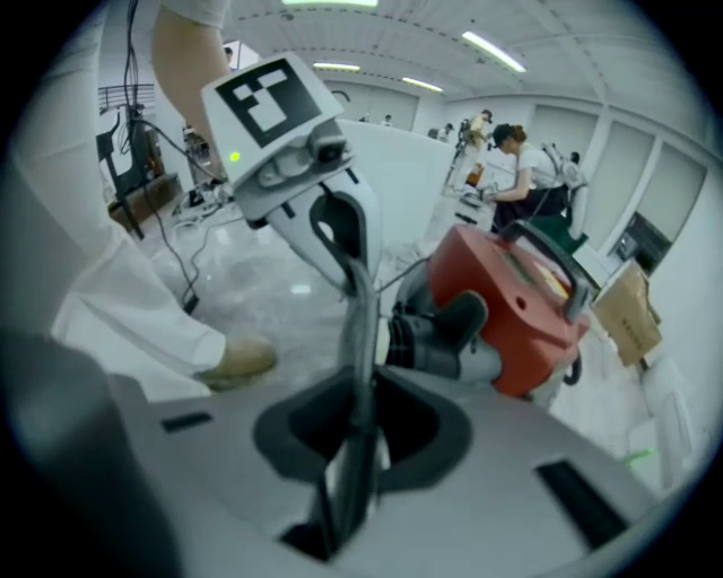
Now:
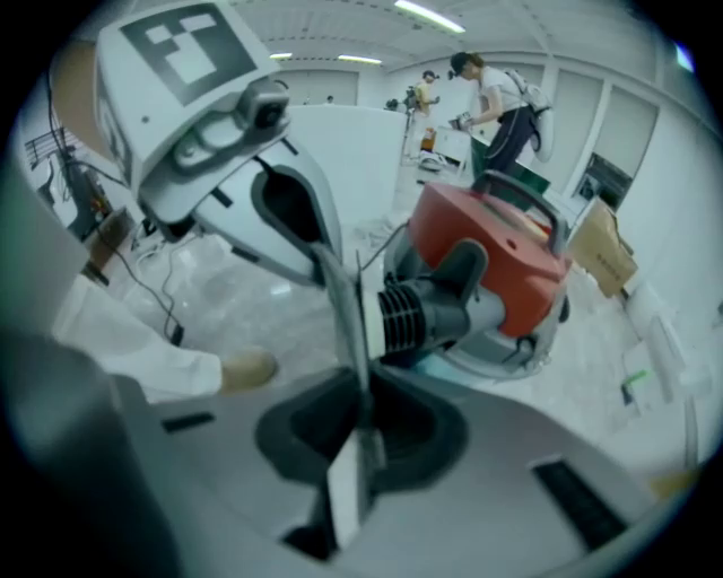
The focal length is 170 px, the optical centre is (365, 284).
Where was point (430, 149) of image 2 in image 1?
[475, 184]
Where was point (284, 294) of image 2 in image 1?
[302, 294]
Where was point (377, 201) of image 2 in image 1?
[412, 227]
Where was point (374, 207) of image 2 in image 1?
[407, 232]
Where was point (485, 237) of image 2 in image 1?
[493, 292]
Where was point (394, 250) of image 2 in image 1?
[411, 281]
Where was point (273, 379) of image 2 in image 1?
[270, 372]
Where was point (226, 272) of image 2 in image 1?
[254, 261]
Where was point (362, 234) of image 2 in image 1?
[389, 255]
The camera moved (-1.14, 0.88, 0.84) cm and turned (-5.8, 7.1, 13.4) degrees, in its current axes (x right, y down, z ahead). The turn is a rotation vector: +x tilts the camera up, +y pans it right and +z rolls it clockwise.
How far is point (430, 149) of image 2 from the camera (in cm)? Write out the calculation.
Match in image 1: (475, 184)
Lens distortion: too large to triangulate
Depth by eye ≈ 352.4 cm
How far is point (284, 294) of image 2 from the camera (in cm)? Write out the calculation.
Match in image 1: (302, 294)
Lens distortion: small
Corrected for the turn = (302, 294) rotated by (5.8, -7.1, -13.4) degrees = (280, 295)
Disparity in x = 280 − 284 = -4 px, too small to triangulate
Depth by eye ≈ 57.4 cm
